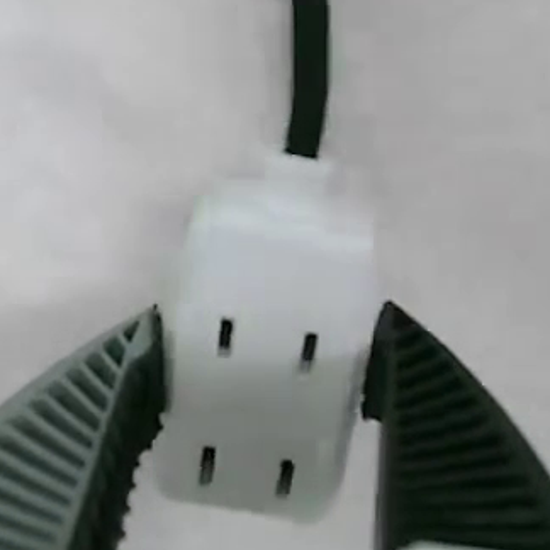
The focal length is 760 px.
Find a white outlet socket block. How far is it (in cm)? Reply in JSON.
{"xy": [275, 265], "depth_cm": 10.5}
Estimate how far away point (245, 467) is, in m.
0.111
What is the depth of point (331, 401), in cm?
10.7
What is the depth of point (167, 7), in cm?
11.6
